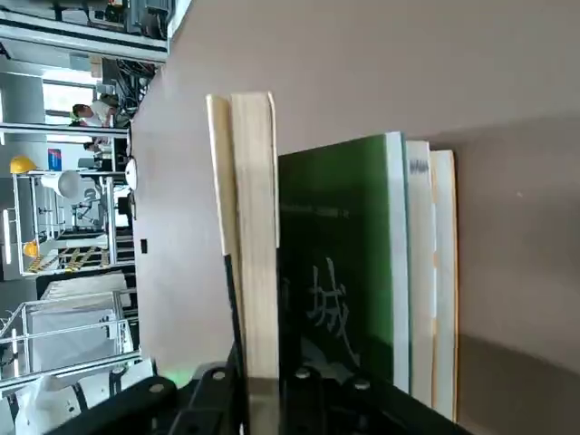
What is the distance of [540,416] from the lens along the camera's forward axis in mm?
136

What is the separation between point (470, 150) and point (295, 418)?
0.13m

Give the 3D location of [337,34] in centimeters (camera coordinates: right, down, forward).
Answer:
(3.2, -12.7, 24.1)

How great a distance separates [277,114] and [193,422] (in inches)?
11.19

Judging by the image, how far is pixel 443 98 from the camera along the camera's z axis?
16.8cm

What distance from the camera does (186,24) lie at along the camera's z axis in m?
0.63

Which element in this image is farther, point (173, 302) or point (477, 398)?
point (173, 302)

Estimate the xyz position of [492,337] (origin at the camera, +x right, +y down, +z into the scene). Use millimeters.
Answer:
(87, 51, 151)

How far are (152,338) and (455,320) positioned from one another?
1.36 metres

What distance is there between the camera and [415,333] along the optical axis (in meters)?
0.15

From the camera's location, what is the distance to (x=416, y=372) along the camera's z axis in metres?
0.15

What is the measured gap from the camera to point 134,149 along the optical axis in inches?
63.52

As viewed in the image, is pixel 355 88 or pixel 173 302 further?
pixel 173 302

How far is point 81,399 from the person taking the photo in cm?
113.6

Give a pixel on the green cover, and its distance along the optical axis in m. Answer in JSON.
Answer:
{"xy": [336, 271], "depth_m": 0.180}

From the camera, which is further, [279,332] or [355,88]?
[355,88]

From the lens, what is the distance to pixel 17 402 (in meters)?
1.06

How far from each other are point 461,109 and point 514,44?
3.0cm
